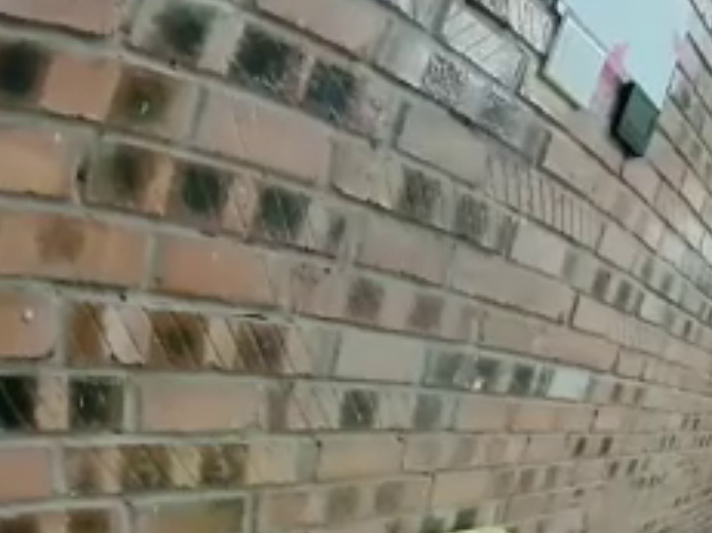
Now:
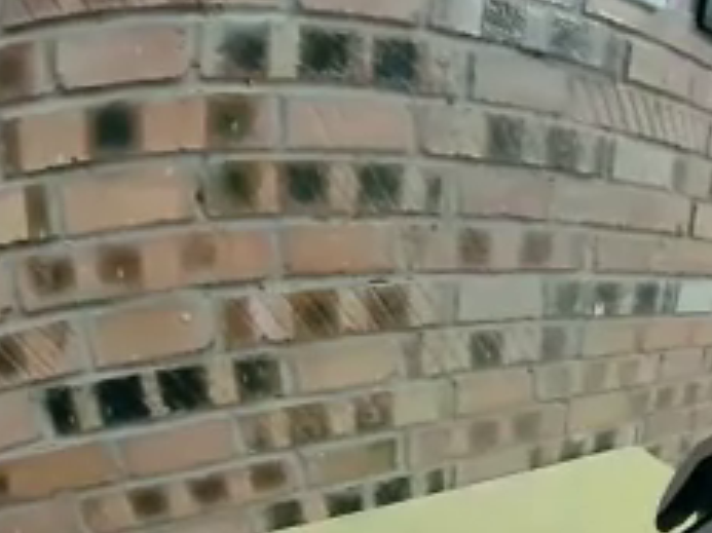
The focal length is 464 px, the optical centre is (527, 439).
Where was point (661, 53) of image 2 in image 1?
[574, 149]
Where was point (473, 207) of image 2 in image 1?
[371, 258]
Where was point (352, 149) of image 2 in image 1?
[261, 166]
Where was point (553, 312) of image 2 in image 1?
[431, 381]
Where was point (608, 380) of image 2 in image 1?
[476, 457]
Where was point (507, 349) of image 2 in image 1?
[379, 413]
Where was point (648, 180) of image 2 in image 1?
[541, 266]
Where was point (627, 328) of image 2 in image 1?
[500, 406]
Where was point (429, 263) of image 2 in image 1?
[315, 307]
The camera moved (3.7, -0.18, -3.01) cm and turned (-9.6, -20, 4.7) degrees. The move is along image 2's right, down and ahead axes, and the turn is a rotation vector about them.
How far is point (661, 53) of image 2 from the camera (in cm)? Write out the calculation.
Match in image 1: (574, 149)
Lens distortion: too large to triangulate
Estimated depth ≈ 47.3 cm
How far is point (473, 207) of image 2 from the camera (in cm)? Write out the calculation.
Match in image 1: (371, 258)
Lens distortion: too large to triangulate
Estimated depth ≈ 46.2 cm
